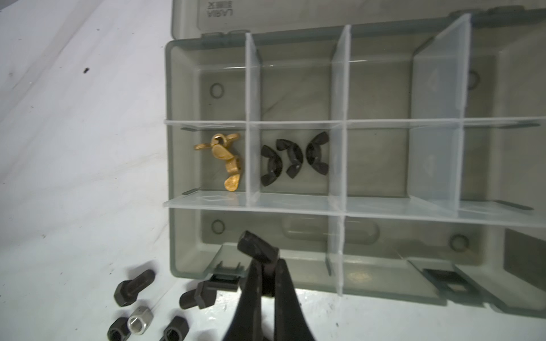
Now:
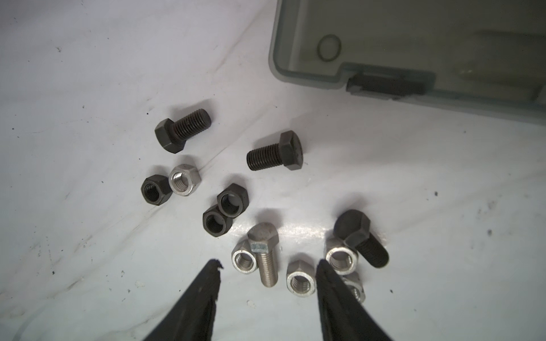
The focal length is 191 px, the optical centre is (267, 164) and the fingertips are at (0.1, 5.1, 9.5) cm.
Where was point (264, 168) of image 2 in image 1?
[190, 308]
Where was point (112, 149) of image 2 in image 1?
[84, 302]
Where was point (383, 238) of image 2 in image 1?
out of view
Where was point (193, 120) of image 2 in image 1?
[140, 282]
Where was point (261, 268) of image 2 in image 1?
out of view
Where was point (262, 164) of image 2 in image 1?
[188, 306]
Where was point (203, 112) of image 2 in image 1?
[147, 273]
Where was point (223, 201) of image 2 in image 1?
[168, 335]
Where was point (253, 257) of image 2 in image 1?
out of view
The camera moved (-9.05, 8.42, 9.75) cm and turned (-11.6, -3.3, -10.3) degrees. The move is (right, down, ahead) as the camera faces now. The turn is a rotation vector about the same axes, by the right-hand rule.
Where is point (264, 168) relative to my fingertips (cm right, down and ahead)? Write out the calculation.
Same point in image 1: (190, 308)
Lens distortion: small, but non-square pixels can throw off triangulation
Depth ≈ 14.8 cm
Right of the camera = (x - centre x) · depth / focal length = (264 - 267) · 14.8 / 191 = -0.2 cm
Down from the camera = (y - centre y) · depth / focal length = (168 - 164) · 14.8 / 191 = 0.3 cm
Offset = (right, down, depth) - fingertips = (-0.2, 0.3, 14.8) - (0.1, 5.1, 9.5) = (-0.3, -4.8, 5.3) cm
Between the fingers? no
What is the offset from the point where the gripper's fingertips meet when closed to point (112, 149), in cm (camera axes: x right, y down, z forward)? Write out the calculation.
Same point in image 1: (84, 302)
Lens distortion: small, but non-square pixels can throw off triangulation
Depth ≈ 19.2 cm
Right of the camera = (x - centre x) · depth / focal length = (112 - 267) · 19.2 / 191 = -15.6 cm
Down from the camera = (y - centre y) · depth / focal length = (149 - 164) · 19.2 / 191 = -1.5 cm
Offset = (right, down, depth) - fingertips = (-15.6, -1.5, 19.2) - (0.1, 5.1, 9.5) = (-15.7, -6.6, 9.7) cm
Between the fingers? no
